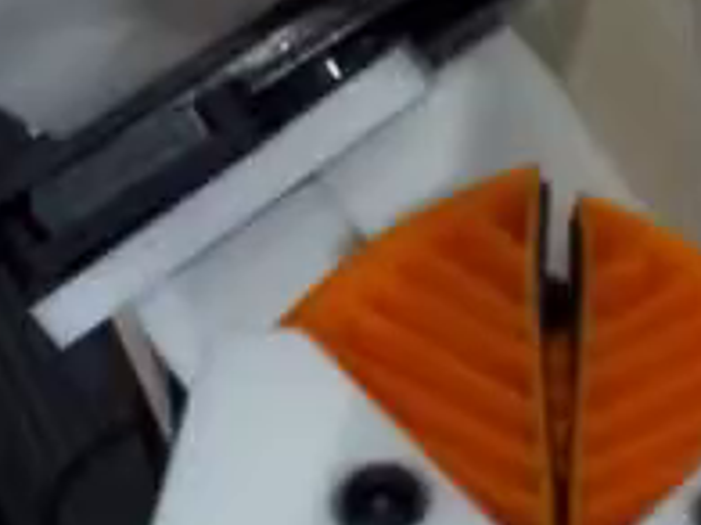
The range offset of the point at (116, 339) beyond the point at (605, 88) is 102.8 centimeters.
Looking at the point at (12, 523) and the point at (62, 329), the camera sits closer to the point at (62, 329).
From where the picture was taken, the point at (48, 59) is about 18.1 centimeters away.
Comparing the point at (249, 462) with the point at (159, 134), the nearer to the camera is the point at (249, 462).
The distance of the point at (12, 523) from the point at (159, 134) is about 135.6 centimeters.
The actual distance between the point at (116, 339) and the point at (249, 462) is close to 127.7 centimeters.
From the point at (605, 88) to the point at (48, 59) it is 23.1 centimeters.
